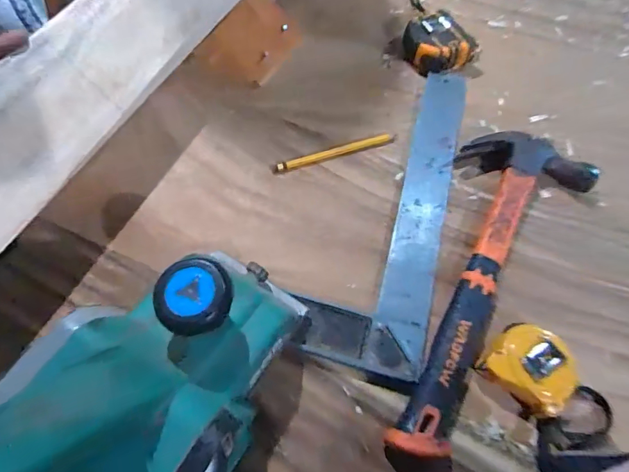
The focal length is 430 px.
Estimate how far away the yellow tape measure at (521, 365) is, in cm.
33.8
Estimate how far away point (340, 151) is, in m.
0.455
